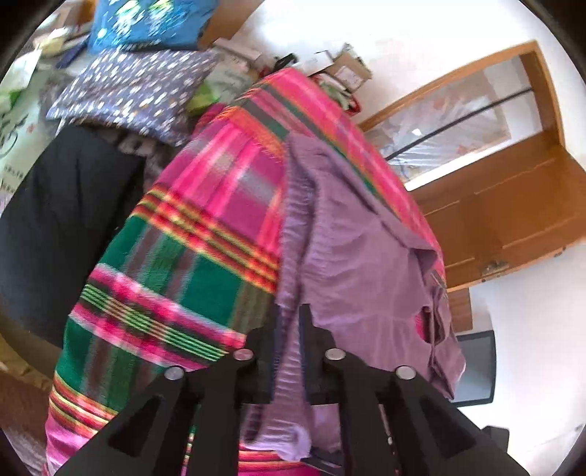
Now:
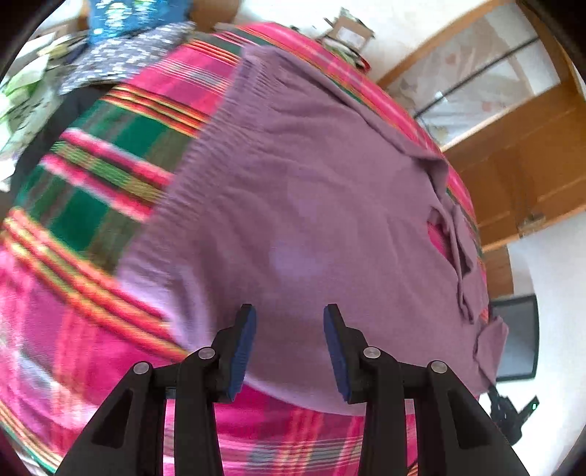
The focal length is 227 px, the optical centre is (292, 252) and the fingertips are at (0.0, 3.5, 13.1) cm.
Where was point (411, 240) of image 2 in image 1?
[406, 338]
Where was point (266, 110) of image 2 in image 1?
[327, 250]
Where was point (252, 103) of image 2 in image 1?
[315, 243]
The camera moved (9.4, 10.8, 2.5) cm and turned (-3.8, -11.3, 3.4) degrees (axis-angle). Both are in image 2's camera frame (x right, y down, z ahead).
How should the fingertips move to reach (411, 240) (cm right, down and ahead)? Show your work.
Same point in image 1: (406, 338)
Lens distortion: too large to triangulate
Depth by eye ≈ 22.8 cm
Right of the camera ≈ 13.4 cm
Down from the camera ≈ -1.4 cm
From the fingertips = (right, down, depth) - fingertips = (13.4, -1.4, 22.8) - (0.0, 3.5, 13.1) = (13.4, -4.9, 9.7) cm
If I closed now, would that point be between the fingertips? no
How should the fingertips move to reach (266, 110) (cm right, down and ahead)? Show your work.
Same point in image 1: (327, 250)
Lens distortion: too large to triangulate
Depth by eye ≈ 17.1 cm
Right of the camera ≈ -2.3 cm
Down from the camera ≈ -12.6 cm
From the fingertips = (right, down, depth) - fingertips = (-2.3, -12.6, 17.1) - (0.0, 3.5, 13.1) = (-2.3, -16.1, 4.0) cm
If I closed now, would that point be between the fingertips? no
